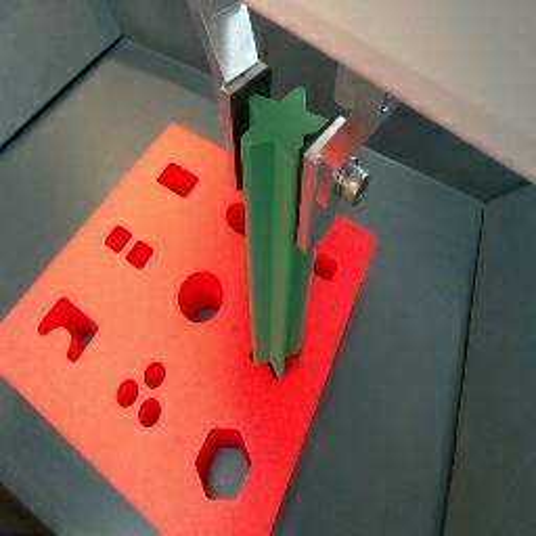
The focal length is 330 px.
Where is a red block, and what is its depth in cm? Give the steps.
Pixel: (135, 344)
Endpoints: (52, 261), (312, 409)
Size in pixels = √((312 - 52)² + (409 - 261)²) = 299 px
Actual size ≈ 22.5 cm
Distance from the camera = focal length × actual size / size in pixels = 330 × 22.5 / 299 = 24.8 cm
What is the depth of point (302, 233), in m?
0.132
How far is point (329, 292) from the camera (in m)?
0.263
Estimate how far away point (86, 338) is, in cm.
28.6
